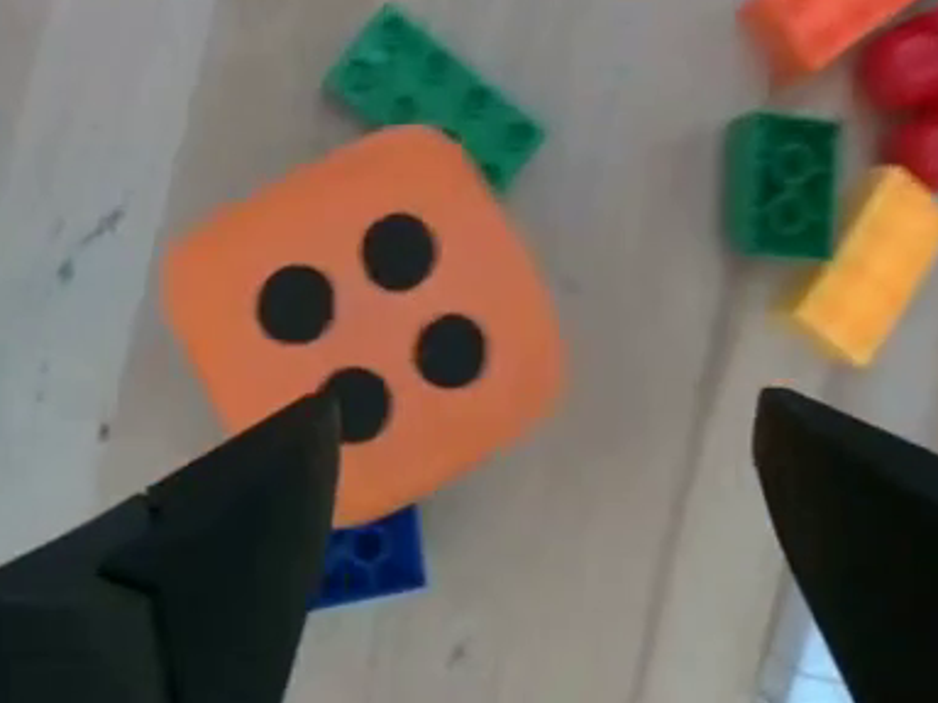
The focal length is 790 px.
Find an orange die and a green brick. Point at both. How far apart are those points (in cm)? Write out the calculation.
Orange die: at (367, 323), depth ≈ 17.5 cm
Green brick: at (440, 86), depth ≈ 23.9 cm
Difference in the image plane ≈ 6.9 cm
Depth difference = 23.9 - 17.5 = 6.4 cm
Straight-line distance = √(difference in the image plane² + depth difference²) = √(6.9² + 6.4²) = 9.4 cm
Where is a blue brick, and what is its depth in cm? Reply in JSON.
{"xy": [370, 550], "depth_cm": 23.6}
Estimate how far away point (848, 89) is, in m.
0.285
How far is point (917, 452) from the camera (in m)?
0.083
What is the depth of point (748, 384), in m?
0.279
